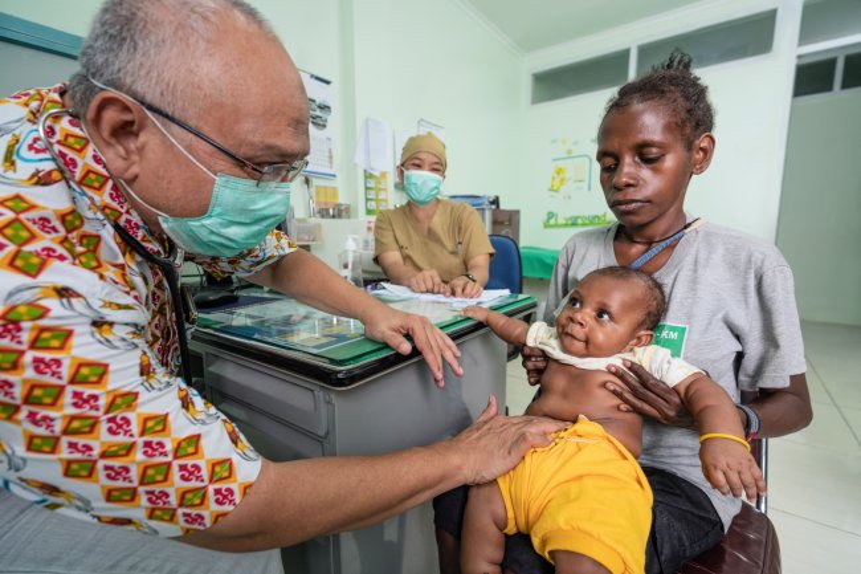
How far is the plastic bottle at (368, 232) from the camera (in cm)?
285.9
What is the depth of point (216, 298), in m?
1.277
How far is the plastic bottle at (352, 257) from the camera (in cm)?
238.7
